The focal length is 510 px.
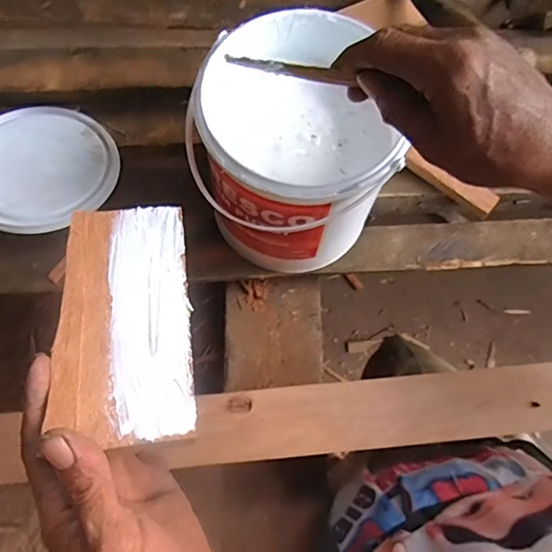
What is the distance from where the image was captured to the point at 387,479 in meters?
0.453

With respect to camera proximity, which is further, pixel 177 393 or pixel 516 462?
pixel 516 462

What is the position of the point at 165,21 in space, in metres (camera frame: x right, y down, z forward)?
(-0.140, -0.321, 0.638)

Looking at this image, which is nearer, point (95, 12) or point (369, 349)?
point (95, 12)

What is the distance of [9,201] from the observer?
1.725ft

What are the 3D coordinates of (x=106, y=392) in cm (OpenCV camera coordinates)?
(-9.4, 6.5, 28.2)

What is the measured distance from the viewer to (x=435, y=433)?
17.04 inches

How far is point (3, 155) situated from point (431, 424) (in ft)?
1.676

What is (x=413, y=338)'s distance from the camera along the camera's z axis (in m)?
1.349

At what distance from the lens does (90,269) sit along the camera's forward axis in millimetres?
317

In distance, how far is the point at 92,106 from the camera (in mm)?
607

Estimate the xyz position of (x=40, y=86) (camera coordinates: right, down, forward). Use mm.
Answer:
(-262, -211, 557)

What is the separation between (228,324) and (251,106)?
24.2 centimetres

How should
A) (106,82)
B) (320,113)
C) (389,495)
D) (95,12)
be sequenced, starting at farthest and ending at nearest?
1. (95,12)
2. (106,82)
3. (320,113)
4. (389,495)

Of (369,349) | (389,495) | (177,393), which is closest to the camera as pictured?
(177,393)

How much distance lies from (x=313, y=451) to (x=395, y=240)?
268mm

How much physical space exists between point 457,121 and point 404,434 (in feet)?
0.849

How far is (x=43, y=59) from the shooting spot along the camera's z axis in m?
0.554

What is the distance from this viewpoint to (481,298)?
138.6 centimetres

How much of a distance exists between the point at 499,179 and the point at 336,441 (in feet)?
0.792

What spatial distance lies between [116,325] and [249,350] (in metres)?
0.286

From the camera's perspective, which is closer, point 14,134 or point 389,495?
point 389,495

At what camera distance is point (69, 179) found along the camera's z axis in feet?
1.803
